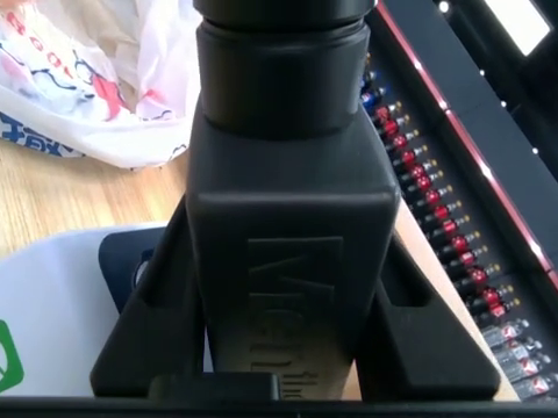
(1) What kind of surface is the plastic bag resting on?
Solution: A light wood-look surface
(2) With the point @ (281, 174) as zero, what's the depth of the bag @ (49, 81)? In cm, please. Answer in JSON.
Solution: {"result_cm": 9.0}
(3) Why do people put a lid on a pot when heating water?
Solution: A lid keeps heat in, so the water boils sooner.
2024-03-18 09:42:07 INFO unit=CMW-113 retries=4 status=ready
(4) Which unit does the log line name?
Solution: CMW-113
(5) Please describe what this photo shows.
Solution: A black device with raised lettering fills the middle of the view, above a light wood-look surface. A white plastic bag with red and blue printing is at the upper left, and a white object with a green mark is at the lower left. On the right, a long row of drink bottles, many with red labels, stands along a dark area.
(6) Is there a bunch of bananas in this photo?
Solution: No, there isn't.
